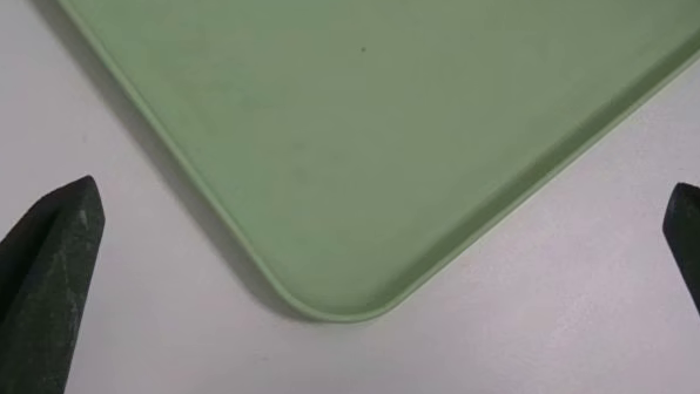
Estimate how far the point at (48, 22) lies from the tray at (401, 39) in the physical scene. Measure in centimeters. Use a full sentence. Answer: The segment joining the tray at (401, 39) and the point at (48, 22) has a length of 13.7 centimeters.
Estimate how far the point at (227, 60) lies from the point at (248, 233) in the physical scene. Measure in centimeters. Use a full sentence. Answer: The segment joining the point at (248, 233) and the point at (227, 60) has a length of 6.8 centimeters.
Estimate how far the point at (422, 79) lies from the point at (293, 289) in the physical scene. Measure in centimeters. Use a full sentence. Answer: The segment joining the point at (293, 289) and the point at (422, 79) has a length of 10.1 centimeters.
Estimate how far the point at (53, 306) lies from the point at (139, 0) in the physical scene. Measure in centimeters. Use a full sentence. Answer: The segment joining the point at (139, 0) and the point at (53, 306) has a length of 21.5 centimeters.
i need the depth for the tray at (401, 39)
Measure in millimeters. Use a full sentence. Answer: From where the picture was taken, the tray at (401, 39) is about 313 millimeters away.
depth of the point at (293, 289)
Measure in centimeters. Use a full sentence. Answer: Along the camera's viewing axis, the point at (293, 289) is 28.7 centimeters out.
